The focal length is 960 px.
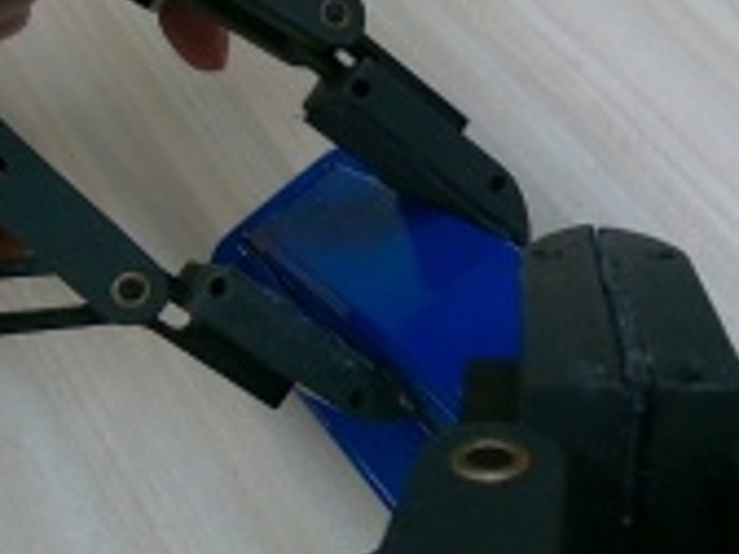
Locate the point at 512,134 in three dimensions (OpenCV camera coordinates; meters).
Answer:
(0.036, -0.036, 0.234)

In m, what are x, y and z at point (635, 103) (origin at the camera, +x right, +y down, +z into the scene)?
(0.067, -0.044, 0.231)

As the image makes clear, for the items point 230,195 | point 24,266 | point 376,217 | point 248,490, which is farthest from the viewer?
point 230,195

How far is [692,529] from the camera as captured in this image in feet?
0.25

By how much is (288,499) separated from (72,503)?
4.7 cm

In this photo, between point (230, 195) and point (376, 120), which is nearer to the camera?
point (376, 120)

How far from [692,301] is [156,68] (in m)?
0.20

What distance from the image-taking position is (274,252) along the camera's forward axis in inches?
6.86

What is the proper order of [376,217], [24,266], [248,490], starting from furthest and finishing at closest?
[248,490]
[376,217]
[24,266]

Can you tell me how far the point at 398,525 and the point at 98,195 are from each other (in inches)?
7.83

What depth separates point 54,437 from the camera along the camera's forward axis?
0.23 m

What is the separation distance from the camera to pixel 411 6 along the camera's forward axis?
254mm

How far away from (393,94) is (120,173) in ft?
0.39

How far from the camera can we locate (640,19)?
240 millimetres

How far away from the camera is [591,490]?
0.253ft

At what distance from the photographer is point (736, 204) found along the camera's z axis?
0.22m

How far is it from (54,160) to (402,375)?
0.471 ft

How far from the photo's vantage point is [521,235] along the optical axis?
0.16 metres

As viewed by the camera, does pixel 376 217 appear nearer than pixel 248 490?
Yes

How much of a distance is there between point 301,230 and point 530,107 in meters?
0.09

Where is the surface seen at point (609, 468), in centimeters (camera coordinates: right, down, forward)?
(2.0, 1.6, 7.7)

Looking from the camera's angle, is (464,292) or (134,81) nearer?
(464,292)

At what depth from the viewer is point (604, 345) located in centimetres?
8.2
